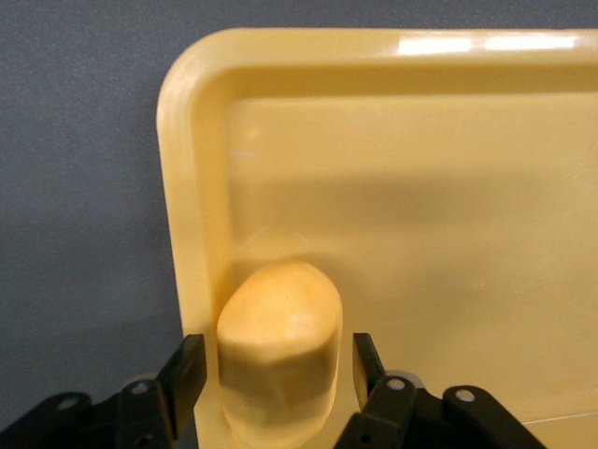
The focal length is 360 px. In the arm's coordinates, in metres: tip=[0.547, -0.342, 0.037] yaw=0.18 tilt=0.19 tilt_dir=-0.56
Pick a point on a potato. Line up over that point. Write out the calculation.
Potato: at (279, 361)
Spot straight below the gripper: (279, 365)
Gap right in the picture ≈ -0.001 m
Gap up in the picture ≈ 0.012 m
Picture right, in the arm's axes = (cos(yaw), sin(yaw)) = (cos(0.18), sin(0.18)) = (0.984, 0.179)
Picture up, in the arm's axes = (-sin(yaw), cos(yaw)) = (-0.179, 0.984)
Move = gap right · picture right + gap up · picture up = -0.001 · (0.984, 0.179) + 0.012 · (-0.179, 0.984) = (-0.003, 0.012) m
New position = tip + move = (0.547, -0.342) + (-0.003, 0.012) = (0.544, -0.330) m
Length of the move = √((-0.003)² + 0.012²) = 0.012 m
Lined up already (within 0.02 m)? 0.012 < 0.02, so yes
